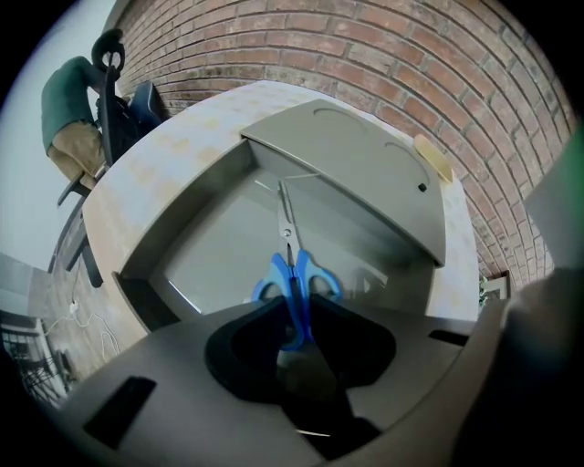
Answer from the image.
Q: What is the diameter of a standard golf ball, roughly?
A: A standard golf ball is about 43 mm in diameter.
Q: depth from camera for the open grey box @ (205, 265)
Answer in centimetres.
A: 10 centimetres.
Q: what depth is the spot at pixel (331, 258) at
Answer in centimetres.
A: 11 centimetres.
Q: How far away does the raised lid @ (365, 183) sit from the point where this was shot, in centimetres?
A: 10 centimetres.
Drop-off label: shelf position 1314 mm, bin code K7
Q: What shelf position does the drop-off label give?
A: The label gives a shelf position of 1314 mm.
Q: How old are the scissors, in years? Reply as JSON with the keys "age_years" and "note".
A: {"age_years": null, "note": "The photo can't show how old the scissors are."}
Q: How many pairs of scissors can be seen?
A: There is one pair of scissors.
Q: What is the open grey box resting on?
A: A table
